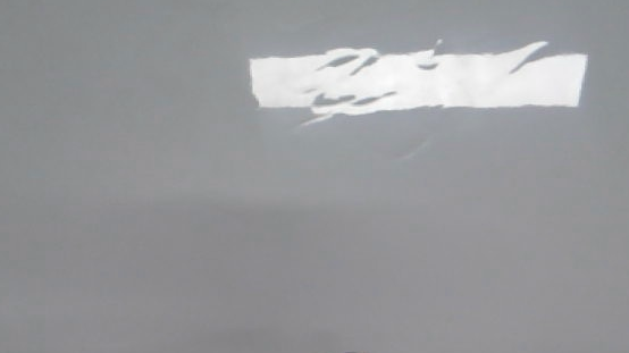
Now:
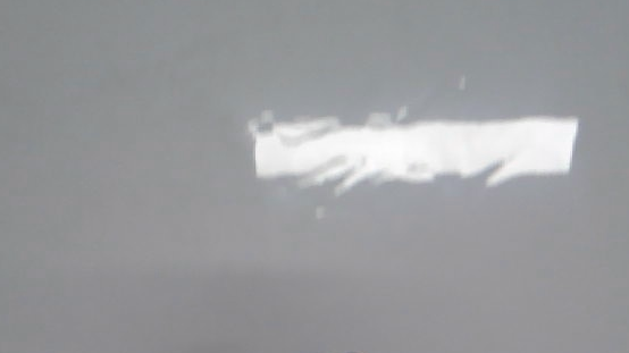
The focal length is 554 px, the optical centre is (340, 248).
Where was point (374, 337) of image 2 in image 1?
[379, 267]
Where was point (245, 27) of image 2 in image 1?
out of view
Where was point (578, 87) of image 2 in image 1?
[591, 9]
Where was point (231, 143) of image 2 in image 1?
[228, 67]
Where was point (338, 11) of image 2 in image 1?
out of view
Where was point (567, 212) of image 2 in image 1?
[575, 140]
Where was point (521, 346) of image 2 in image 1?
[526, 275]
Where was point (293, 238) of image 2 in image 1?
[296, 167]
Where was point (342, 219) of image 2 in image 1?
[346, 148]
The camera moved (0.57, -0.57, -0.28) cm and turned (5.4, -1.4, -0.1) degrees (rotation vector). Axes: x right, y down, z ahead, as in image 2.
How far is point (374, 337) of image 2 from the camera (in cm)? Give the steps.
Same point in image 1: (379, 267)
Lens distortion: small
With the camera's turn undone = (379, 267) rotated by (-5.4, 1.4, 0.1) degrees = (393, 320)
Parallax in x = 393 - 374 = 19 px
Pixels from centre = 393 - 340 = 53 px
Depth = (focal length * move right - pixels from centre * move ahead) / parallax = (554 * 0.57 - 53 * (-0.28)) / 19 = (315.78 - (-14.84)) / 19 = 330.62 / 19 = 17.4 cm
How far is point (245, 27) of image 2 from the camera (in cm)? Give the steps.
Same point in image 1: out of view, so can't triangulate
Estimated depth: about 19.9 cm
